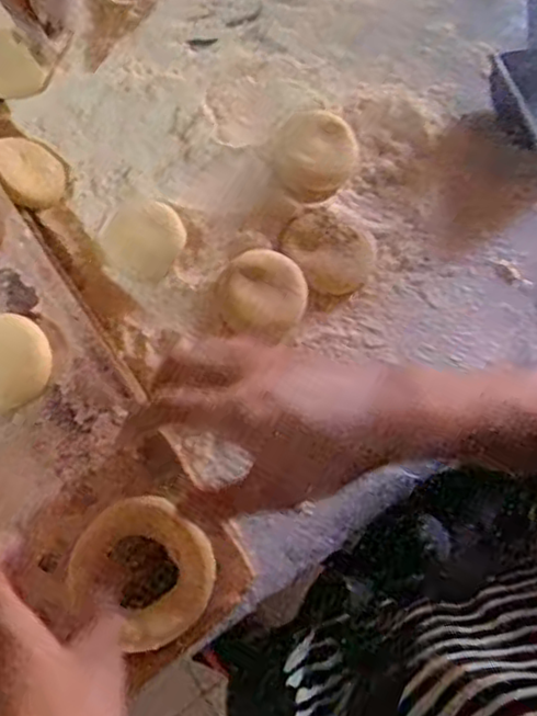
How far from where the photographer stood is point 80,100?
0.557 metres

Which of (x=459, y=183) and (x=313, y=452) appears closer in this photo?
(x=313, y=452)

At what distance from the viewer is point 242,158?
55.6 cm

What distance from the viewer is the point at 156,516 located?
46.2 cm

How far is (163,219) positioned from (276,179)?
0.092 m

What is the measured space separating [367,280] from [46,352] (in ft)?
0.792

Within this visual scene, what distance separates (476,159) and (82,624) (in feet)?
1.455

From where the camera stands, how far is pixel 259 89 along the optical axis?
57.5cm

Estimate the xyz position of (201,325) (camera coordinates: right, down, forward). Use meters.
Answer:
(-0.051, -0.027, 0.537)

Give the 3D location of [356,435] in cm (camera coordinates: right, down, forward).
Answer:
(4.3, 3.7, 40.2)

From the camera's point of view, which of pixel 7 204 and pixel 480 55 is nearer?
pixel 7 204

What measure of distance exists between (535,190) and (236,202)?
238mm

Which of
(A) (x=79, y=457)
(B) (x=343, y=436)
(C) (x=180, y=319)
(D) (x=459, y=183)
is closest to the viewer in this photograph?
(B) (x=343, y=436)

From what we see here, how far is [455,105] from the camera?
1.976 feet

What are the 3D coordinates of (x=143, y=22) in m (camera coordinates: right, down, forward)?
(-0.106, -0.284, 0.577)

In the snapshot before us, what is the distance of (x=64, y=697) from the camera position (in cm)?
36.4

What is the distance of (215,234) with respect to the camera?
0.543 meters

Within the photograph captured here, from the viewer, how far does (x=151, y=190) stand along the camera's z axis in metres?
0.545

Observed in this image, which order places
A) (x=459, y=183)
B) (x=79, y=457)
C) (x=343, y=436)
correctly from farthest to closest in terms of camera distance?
(x=459, y=183), (x=79, y=457), (x=343, y=436)

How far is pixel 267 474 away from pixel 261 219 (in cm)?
21.4

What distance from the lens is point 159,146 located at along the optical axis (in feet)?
1.795

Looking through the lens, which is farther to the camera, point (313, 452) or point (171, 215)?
point (171, 215)

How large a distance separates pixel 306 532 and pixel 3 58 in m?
0.431
